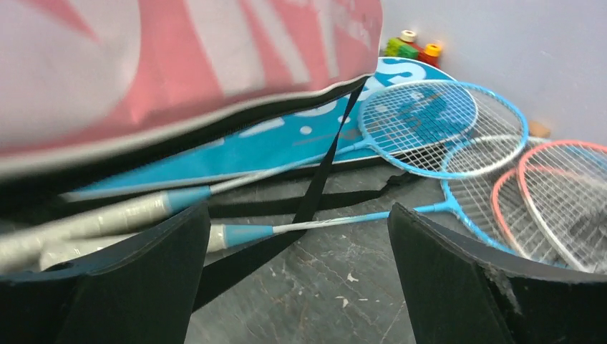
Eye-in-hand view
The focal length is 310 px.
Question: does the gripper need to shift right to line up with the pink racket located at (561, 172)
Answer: yes

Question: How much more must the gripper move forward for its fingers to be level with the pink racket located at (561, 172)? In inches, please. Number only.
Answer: 5.6

